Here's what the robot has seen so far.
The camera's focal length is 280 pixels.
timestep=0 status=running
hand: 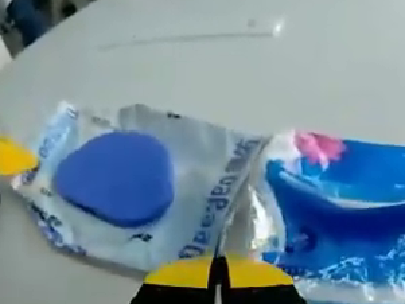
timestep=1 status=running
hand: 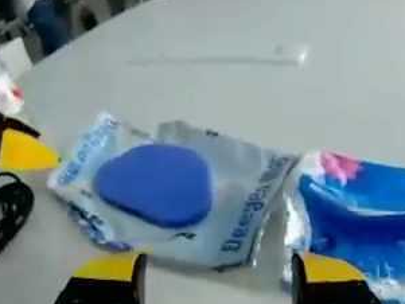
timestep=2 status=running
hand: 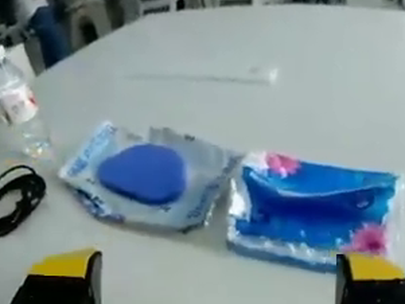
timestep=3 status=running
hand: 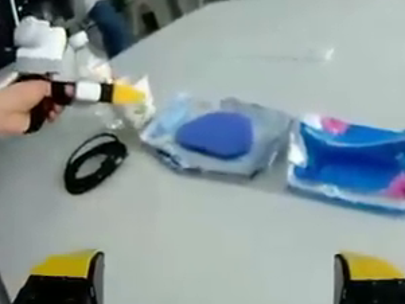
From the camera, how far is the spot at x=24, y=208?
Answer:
approximately 38.8 centimetres
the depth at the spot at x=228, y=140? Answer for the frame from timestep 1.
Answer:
approximately 23.8 centimetres
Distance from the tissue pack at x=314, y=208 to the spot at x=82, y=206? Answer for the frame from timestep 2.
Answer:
approximately 23.5 centimetres
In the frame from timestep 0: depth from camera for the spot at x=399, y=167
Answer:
approximately 14.6 centimetres
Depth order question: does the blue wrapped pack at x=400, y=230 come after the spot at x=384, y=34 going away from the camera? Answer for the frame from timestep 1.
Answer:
no
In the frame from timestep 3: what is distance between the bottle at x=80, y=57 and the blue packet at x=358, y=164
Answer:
approximately 42.6 centimetres
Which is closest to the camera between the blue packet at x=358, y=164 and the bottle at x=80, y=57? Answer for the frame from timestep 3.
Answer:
the blue packet
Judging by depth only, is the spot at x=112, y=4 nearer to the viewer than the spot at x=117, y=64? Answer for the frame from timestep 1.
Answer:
no
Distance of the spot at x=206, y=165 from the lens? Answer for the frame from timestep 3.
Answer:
approximately 32.1 centimetres
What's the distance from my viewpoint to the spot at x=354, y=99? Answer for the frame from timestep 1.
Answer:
approximately 26.3 centimetres
